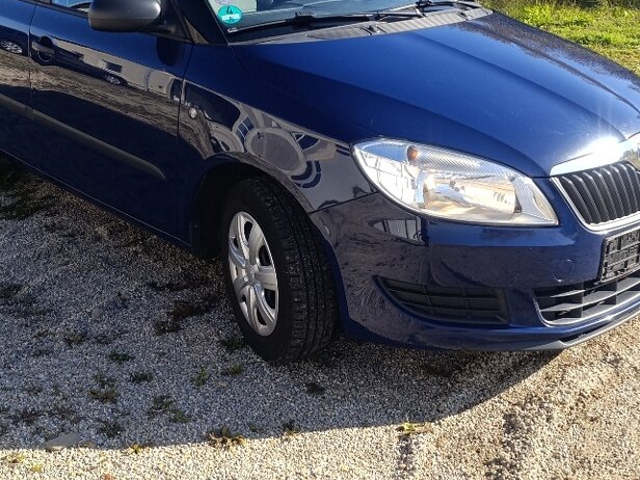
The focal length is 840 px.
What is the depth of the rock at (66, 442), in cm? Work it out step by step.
Opposite edges: (43, 446), (83, 438)
True size ≈ 14.4 cm
Size in pixels = √((83 − 43)² + (446 − 438)²) = 41 px
Depth = focal length × true size / size in pixels = 840 × 14.4 / 41 = 295.0 cm
